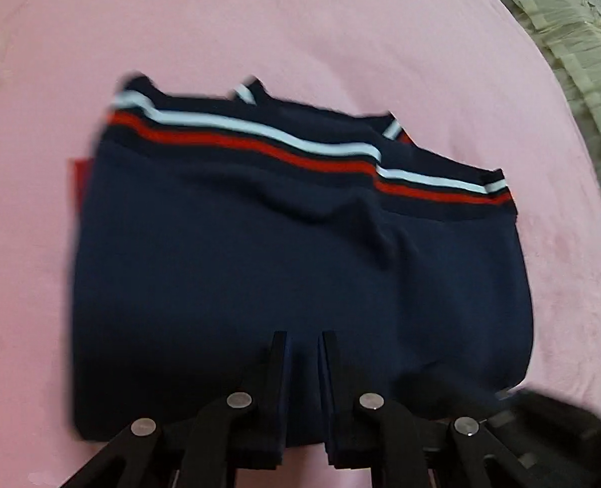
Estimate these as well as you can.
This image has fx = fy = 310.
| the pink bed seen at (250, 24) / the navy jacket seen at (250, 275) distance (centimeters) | 20.8 |
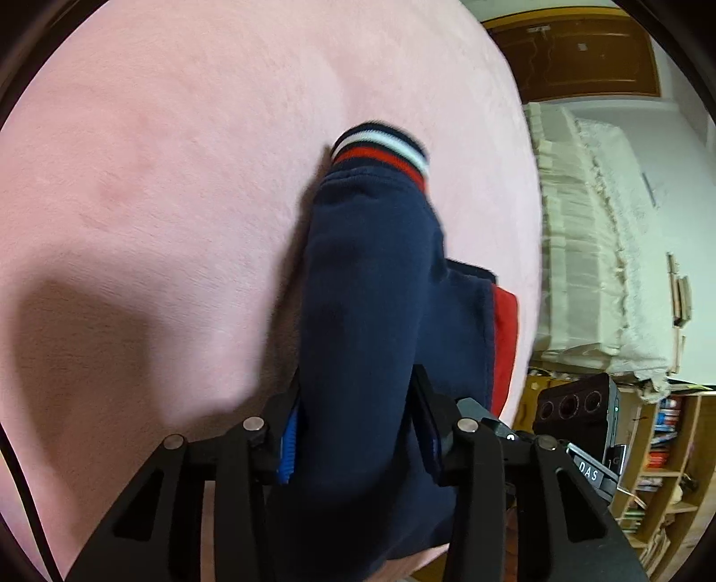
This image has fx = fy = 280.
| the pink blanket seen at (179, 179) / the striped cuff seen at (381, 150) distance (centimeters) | 8.3 |
